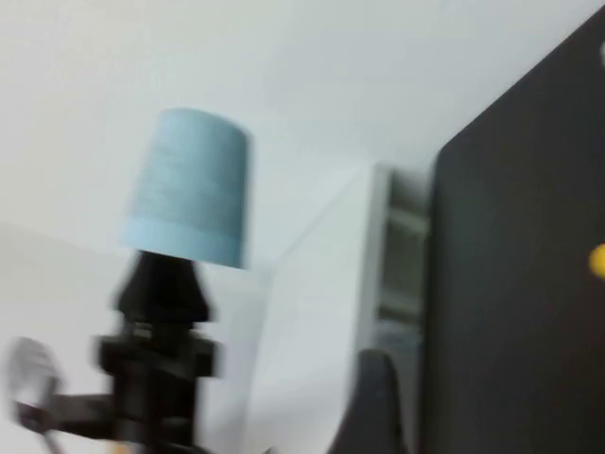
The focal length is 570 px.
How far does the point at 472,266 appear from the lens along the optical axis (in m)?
0.68

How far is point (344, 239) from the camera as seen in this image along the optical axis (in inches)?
40.17

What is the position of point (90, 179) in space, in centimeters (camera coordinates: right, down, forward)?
(-42.1, -11.3, 117.9)

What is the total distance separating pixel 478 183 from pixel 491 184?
3.1 cm

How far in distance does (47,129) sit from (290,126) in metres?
0.46

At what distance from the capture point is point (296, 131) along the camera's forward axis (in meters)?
0.93

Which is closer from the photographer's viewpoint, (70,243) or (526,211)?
(526,211)

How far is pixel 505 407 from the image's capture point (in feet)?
1.81

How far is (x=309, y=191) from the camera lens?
1.08 metres

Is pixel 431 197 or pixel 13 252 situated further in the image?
pixel 13 252

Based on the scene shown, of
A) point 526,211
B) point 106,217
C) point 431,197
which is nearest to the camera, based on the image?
point 526,211

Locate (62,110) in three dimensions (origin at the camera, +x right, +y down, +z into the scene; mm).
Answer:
(-399, -213, 989)

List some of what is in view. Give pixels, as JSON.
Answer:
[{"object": "cup", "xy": [194, 184]}]

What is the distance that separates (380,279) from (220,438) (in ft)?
2.41

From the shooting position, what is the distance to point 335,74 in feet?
2.62

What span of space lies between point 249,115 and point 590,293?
1.915 feet

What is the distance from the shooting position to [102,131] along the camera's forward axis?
1025 millimetres

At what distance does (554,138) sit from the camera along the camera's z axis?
599 mm
